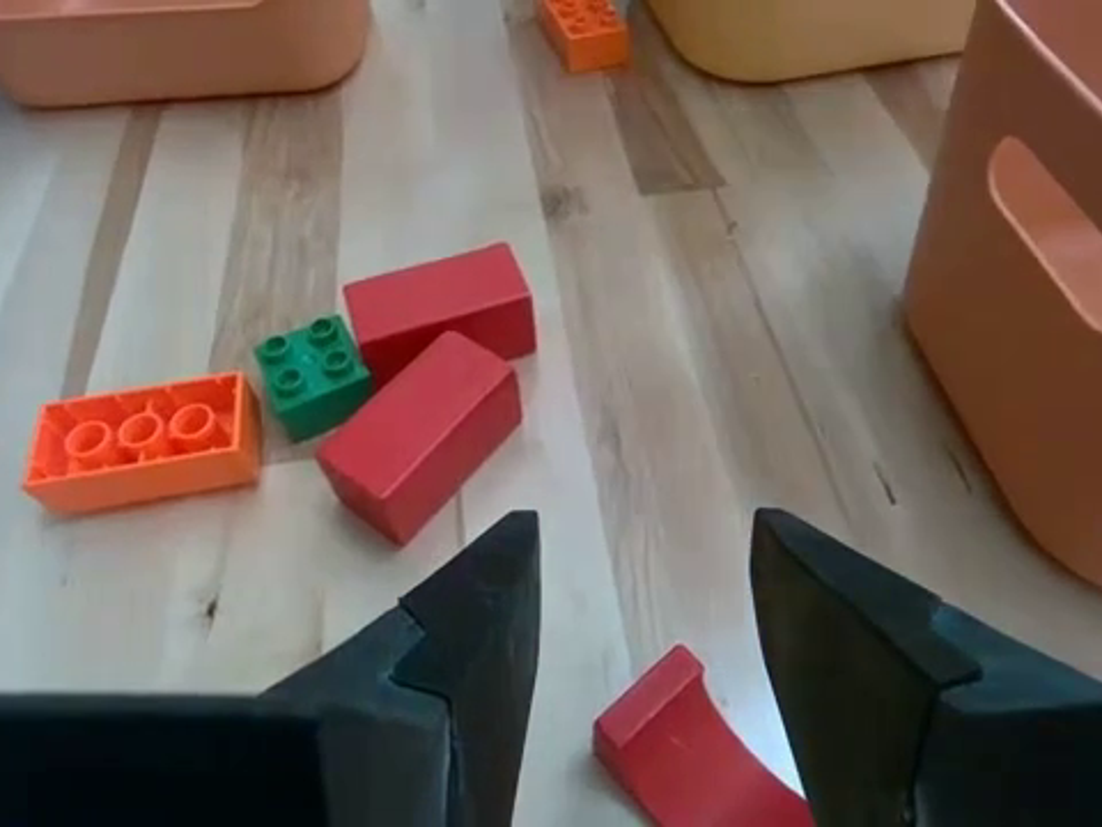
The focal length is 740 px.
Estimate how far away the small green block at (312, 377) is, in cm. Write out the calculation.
Real size ≈ 3.3 cm
Opposite edges: (266, 399), (358, 356)
Size in the image = √((358 − 266)² + (399 − 356)²) = 102 px
Distance from the camera = focal length × real size / size in the image = 740 × 3.3 / 102 = 23.9 cm
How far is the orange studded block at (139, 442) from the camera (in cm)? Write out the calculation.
Real size ≈ 3.7 cm
Opposite edges: (131, 389), (149, 500)
Size in the image = √((149 − 131)² + (500 − 389)²) = 112 px
Distance from the camera = focal length × real size / size in the image = 740 × 3.7 / 112 = 24.4 cm
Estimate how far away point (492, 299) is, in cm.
25.3
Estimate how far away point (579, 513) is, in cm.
23.8
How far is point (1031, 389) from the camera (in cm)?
20.4
